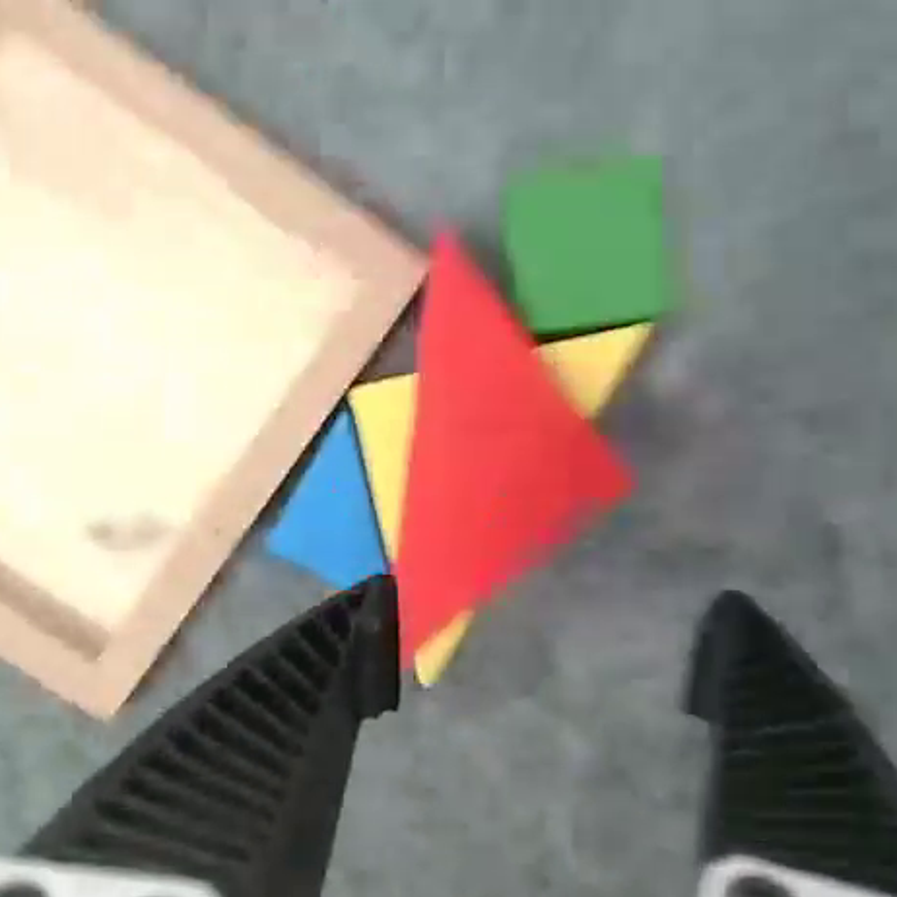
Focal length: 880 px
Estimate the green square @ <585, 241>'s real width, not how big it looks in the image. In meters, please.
0.041 meters
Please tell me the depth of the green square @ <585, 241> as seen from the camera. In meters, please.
0.211 meters
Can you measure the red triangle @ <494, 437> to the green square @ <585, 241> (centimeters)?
5.3 centimeters
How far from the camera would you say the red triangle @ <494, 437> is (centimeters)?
20.3 centimeters
